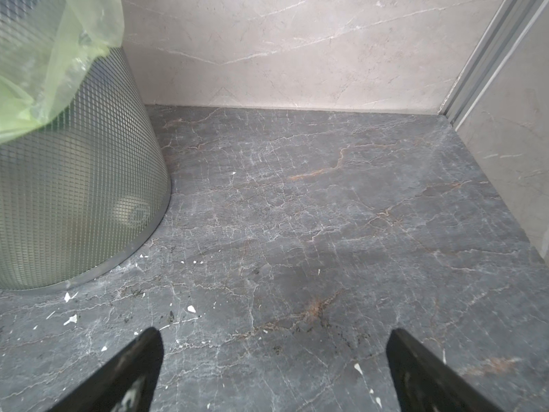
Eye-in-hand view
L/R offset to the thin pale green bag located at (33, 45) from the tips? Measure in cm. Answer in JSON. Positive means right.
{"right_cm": -12.0}
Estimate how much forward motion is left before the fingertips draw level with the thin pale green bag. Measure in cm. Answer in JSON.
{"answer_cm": 7.8}
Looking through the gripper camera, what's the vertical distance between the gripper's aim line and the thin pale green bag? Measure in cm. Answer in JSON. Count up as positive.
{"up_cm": 10.3}
